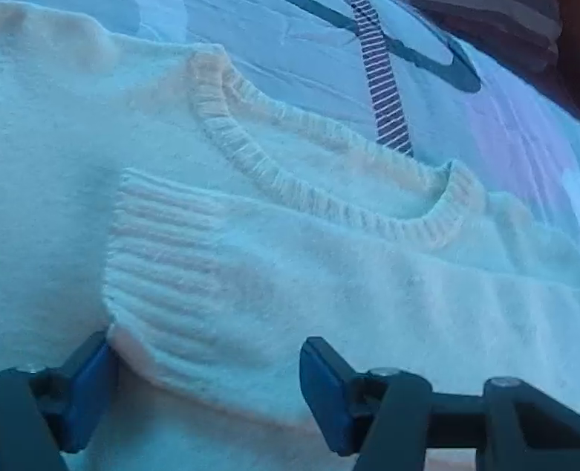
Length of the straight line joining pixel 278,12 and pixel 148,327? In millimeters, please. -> 245 mm
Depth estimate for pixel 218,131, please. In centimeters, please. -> 23.2 cm
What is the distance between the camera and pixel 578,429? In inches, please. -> 3.2 in
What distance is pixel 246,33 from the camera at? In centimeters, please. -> 30.1 cm
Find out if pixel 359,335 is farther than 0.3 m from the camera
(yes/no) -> No
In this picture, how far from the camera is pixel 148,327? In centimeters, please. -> 16.0 cm
